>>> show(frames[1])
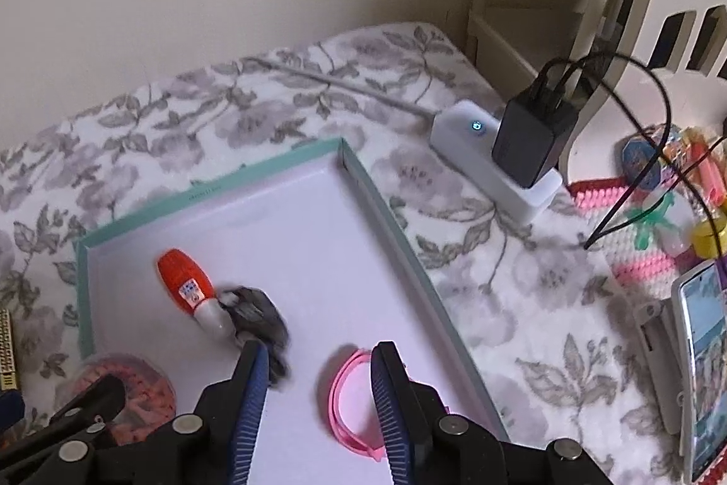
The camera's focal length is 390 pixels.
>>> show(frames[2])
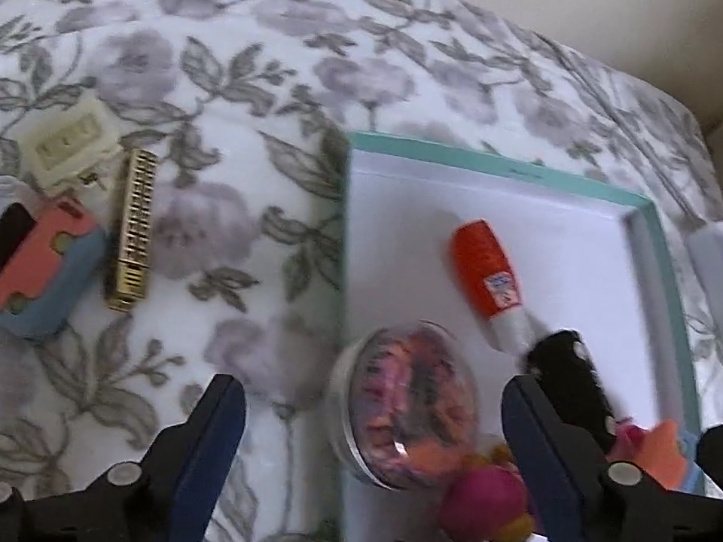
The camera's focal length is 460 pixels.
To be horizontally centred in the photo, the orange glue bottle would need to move left.
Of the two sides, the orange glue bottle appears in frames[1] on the left.
